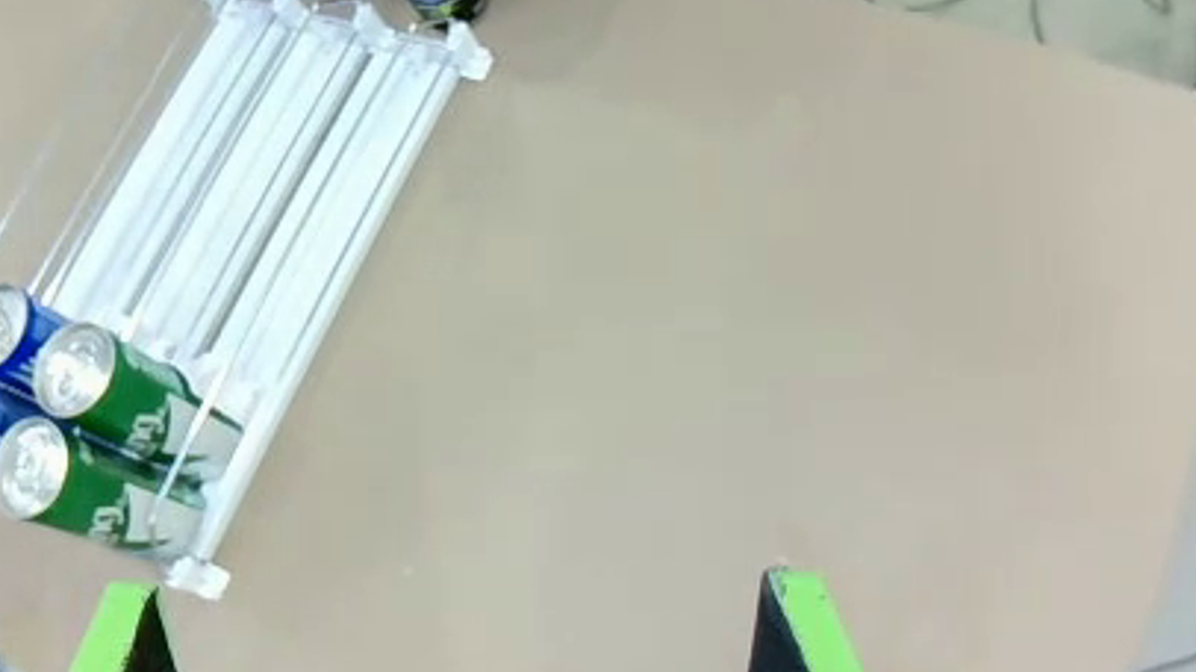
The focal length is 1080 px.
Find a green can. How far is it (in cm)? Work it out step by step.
Position in the image: (128, 399)
Edges: (115, 447), (158, 360)
Apparent size = √((158 - 115)² + (447 - 360)²) = 97 px
Real size ≈ 5.1 cm
Depth = focal length × real size / apparent size = 1080 × 5.1 / 97 = 56.8 cm
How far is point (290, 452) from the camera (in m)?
0.618
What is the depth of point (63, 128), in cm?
79.7
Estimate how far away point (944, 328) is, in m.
0.526
